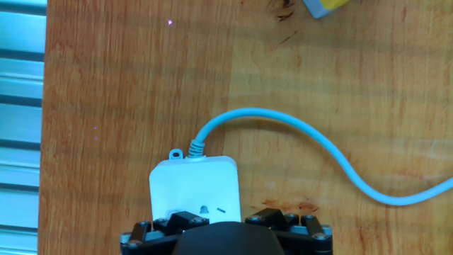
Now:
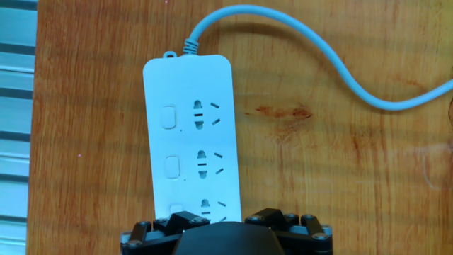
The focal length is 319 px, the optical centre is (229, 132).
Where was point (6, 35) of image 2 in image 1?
[9, 131]
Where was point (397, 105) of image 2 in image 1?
[401, 201]
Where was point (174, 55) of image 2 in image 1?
[180, 154]
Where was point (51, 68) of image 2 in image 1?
[56, 165]
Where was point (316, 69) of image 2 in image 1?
[321, 164]
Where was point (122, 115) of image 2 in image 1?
[128, 210]
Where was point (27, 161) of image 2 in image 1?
[35, 254]
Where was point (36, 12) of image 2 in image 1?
[41, 109]
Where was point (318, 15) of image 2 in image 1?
[323, 111]
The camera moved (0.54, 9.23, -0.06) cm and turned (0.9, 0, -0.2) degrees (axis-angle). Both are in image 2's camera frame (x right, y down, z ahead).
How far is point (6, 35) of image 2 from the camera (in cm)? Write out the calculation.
Match in image 1: (9, 131)
Lens distortion: small
Without the rotation = (9, 131) rotated by (-0.9, 0, 0.2) degrees = (9, 135)
Disparity in y = 135 - 35 = 100 px
Pixels from centre = 135 - 132 = 3 px
Depth = (focal length * move down - pixels from centre * move ahead) / disparity = (319 * 9.23 - 3 * (-0.06)) / 100 = (2944.37 - (-0.18)) / 100 = 2944.55 / 100 = 29.4 cm
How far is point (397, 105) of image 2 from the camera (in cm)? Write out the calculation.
Match in image 1: (401, 201)
Lens distortion: small
Without the rotation = (401, 201) rotated by (-0.9, 0, 0.2) degrees = (401, 207)
Disparity in y = 207 - 105 = 102 px
Pixels from centre = 207 - 132 = 75 px
Depth = (focal length * move down - pixels from centre * move ahead) / disparity = (319 * 9.23 - 75 * (-0.06)) / 102 = (2944.37 - (-4.5)) / 102 = 2948.87 / 102 = 28.9 cm
